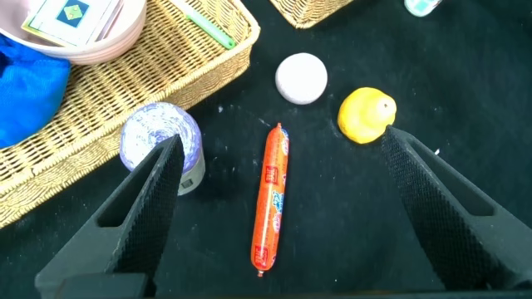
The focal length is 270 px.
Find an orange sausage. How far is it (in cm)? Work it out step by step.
Location: (272, 199)
Edges: (261, 277), (280, 122)
Apparent span = sqrt((280 - 261)**2 + (277 - 122)**2) = 156 px
True span ~ 18.0 cm
Depth = focal length * true span / apparent span = 270 * 18.0 / 156 = 31.2 cm
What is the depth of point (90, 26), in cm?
28.8
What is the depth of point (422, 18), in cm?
46.8
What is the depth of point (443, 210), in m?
0.087
